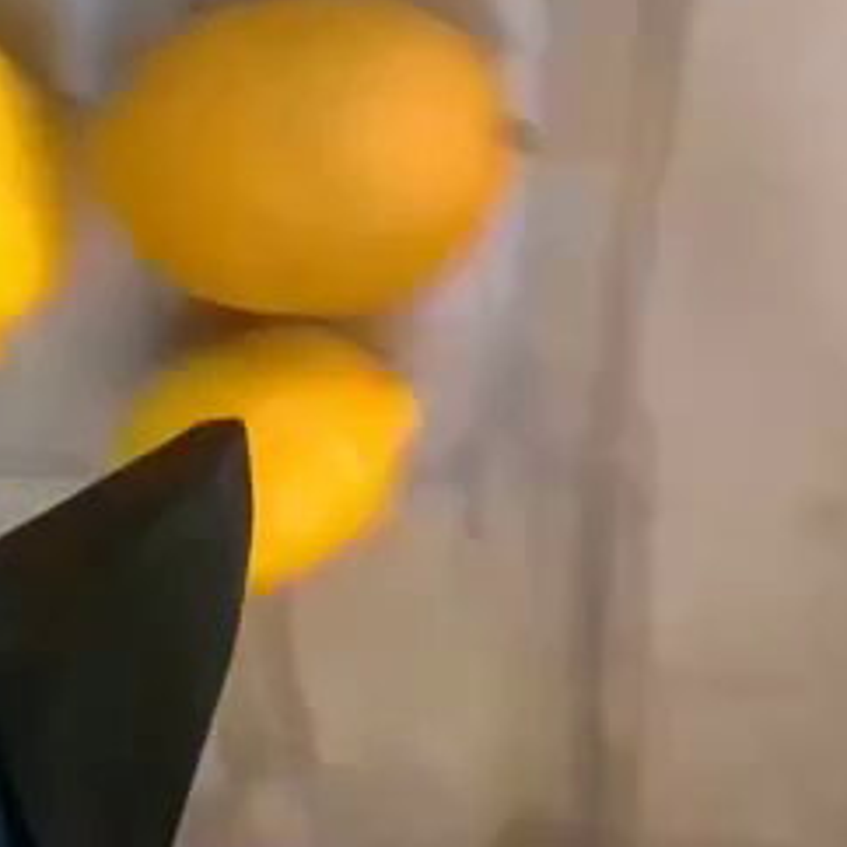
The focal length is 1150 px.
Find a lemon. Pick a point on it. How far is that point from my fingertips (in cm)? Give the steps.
Where the fingertips would meet: at (579, 473), depth ≈ 10.9 cm
Lemon: at (323, 407), depth ≈ 21.7 cm
Ahead = object depth - fingertip depth = 21.7 - 10.9 = 10.8 cm
Right of the fingertips ≈ -3.8 cm
Down from the fingertips ≈ 0.6 cm
Distance = sqrt(ahead^2 + right^2 + down^2) = sqrt(10.8^2 + (-3.8)^2 + 0.6^2) = 11.5 cm
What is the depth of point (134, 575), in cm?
7.7
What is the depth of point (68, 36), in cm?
23.2
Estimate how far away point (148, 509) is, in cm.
8.4
